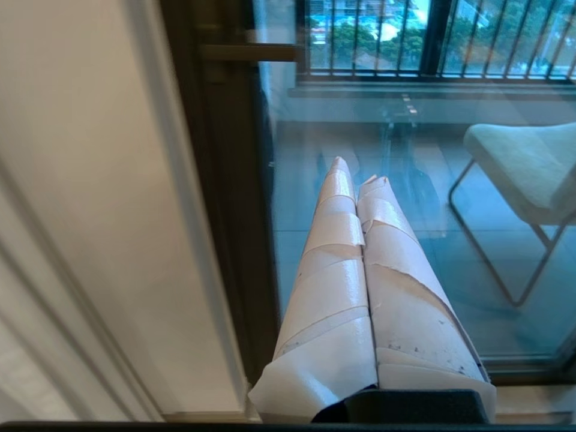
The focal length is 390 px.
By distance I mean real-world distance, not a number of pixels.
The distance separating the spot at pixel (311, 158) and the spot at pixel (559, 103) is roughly four hundred six millimetres.
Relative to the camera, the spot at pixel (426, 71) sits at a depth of five hundred sixty-six millimetres.
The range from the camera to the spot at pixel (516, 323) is nine hundred seventy-three millimetres.
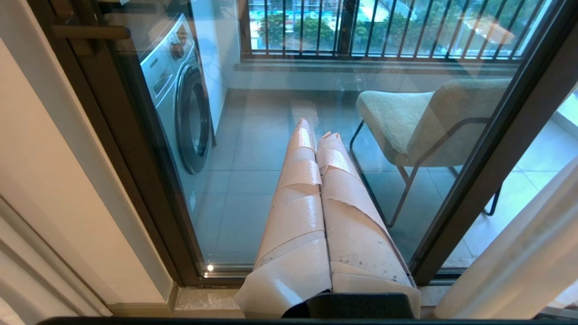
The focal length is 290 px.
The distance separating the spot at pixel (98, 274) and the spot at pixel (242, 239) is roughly four hundred forty-six millimetres.
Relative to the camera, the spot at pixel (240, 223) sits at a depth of nine hundred fifty millimetres.
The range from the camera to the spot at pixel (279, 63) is five hundred eighty-six millimetres.
